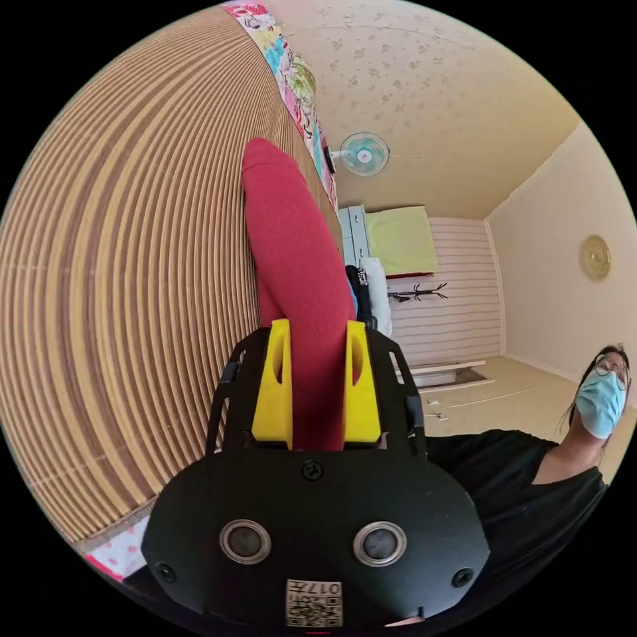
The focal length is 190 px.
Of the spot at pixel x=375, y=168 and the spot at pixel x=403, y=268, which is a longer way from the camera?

the spot at pixel x=403, y=268

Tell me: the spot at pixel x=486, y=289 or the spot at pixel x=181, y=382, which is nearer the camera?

the spot at pixel x=181, y=382

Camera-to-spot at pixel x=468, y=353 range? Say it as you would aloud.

two hundred fifty centimetres

